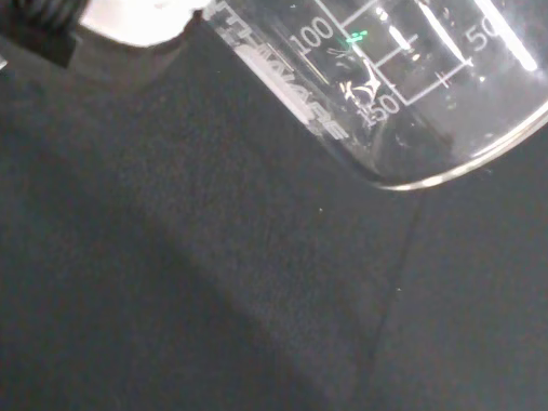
**please estimate depth for the spot at (378, 354)
Reply in plain English.**
The spot at (378, 354) sits about 326 mm away.

**Is the spot at (492, 186) at a shallower depth than the spot at (267, 181)?**
No

**Out of the spot at (208, 269) and the spot at (48, 184), which is closer in? Reply in plain English.**
The spot at (48, 184) is closest.

**I want to know how far the spot at (161, 103) is from the camera. Reply in plain English.**
Estimated at 267 mm.

**Estimate how far from the lens the spot at (188, 267) is. Reply in plain English.**
Depth: 259 mm.

**Between the spot at (492, 186) and the spot at (188, 267), what's the distance? Reply in plain English.**
Just about 253 mm.

